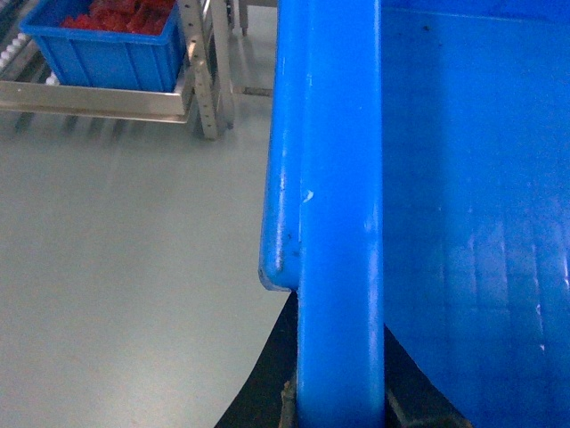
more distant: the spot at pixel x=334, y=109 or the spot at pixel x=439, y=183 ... spot at pixel x=439, y=183
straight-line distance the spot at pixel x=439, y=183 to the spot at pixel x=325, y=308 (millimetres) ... 202
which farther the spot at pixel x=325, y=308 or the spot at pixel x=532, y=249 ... spot at pixel x=532, y=249
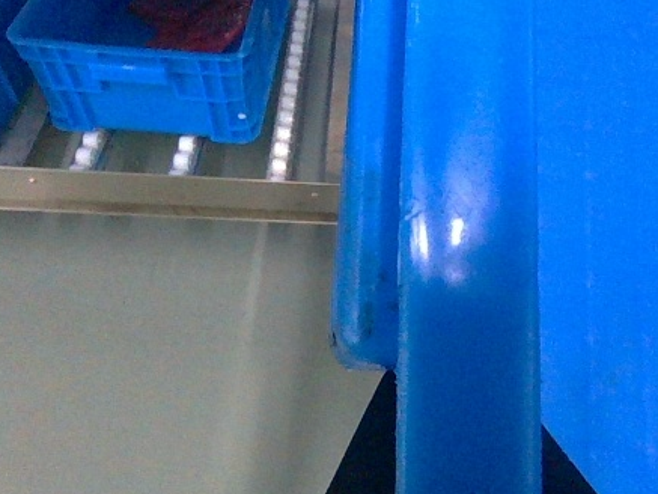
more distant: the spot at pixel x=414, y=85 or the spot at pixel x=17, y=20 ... spot at pixel x=17, y=20
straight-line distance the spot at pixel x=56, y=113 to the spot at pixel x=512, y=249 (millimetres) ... 1006
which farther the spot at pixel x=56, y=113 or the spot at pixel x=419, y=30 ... spot at pixel x=56, y=113
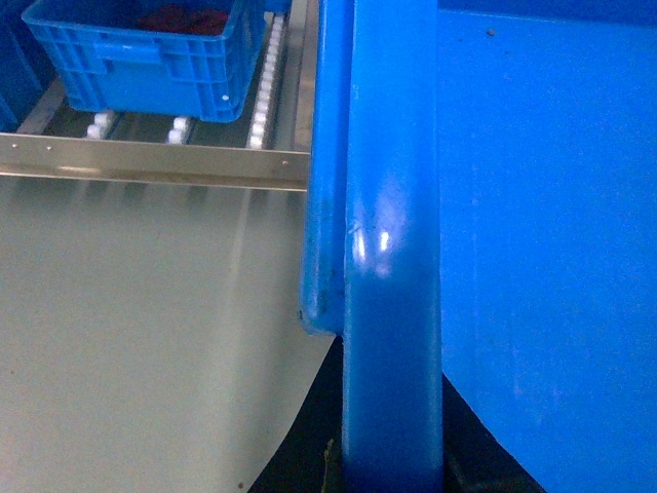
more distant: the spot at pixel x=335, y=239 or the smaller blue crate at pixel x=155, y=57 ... smaller blue crate at pixel x=155, y=57
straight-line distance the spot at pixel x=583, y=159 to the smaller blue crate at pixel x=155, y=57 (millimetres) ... 706
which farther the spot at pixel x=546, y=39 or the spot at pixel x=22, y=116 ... spot at pixel x=22, y=116
